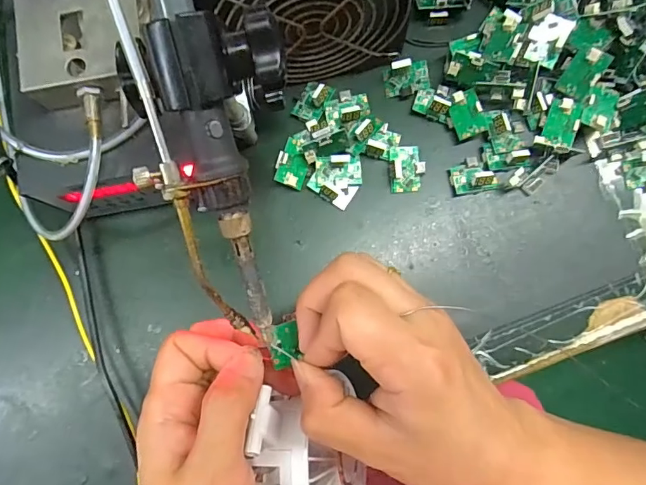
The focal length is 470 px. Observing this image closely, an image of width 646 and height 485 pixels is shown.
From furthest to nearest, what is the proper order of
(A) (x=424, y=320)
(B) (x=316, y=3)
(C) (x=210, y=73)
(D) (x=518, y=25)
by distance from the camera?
1. (D) (x=518, y=25)
2. (B) (x=316, y=3)
3. (A) (x=424, y=320)
4. (C) (x=210, y=73)

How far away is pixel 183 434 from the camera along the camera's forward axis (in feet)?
0.650

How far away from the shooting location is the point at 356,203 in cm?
32.2

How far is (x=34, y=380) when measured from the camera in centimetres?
31.3

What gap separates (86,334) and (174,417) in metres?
0.134

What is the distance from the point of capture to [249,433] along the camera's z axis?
20.3 centimetres

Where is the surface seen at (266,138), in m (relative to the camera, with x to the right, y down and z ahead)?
(-0.039, -0.072, 0.325)

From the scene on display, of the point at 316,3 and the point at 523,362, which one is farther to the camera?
the point at 523,362

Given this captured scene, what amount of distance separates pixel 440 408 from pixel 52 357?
0.265 m

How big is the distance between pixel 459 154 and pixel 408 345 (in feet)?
0.615

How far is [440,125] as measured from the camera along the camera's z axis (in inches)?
12.78

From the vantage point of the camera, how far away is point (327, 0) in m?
0.251

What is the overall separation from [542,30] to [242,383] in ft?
0.921

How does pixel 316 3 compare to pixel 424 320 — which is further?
pixel 316 3

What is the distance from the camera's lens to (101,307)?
316 mm

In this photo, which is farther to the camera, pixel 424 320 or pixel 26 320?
pixel 26 320

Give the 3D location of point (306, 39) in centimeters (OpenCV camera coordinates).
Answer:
(-1.0, -12.1, 28.0)

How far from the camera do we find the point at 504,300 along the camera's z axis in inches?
12.10

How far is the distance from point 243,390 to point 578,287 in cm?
23.3

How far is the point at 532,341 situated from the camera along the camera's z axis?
11.90 inches

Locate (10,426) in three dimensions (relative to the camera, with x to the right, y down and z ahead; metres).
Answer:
(-0.206, 0.121, 0.307)

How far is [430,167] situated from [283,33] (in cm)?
13.1

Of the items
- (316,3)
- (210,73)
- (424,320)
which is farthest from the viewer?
(316,3)
